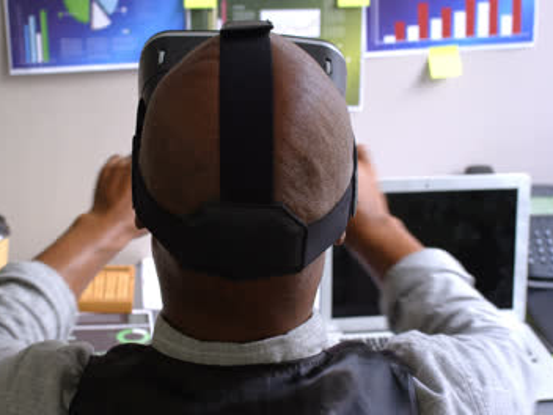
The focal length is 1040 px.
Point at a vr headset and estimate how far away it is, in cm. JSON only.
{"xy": [242, 183], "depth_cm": 97.1}
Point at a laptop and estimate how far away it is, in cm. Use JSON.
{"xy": [467, 238], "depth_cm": 164.0}
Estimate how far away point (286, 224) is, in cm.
98.4
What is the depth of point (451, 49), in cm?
183.7
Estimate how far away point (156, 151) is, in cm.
98.8
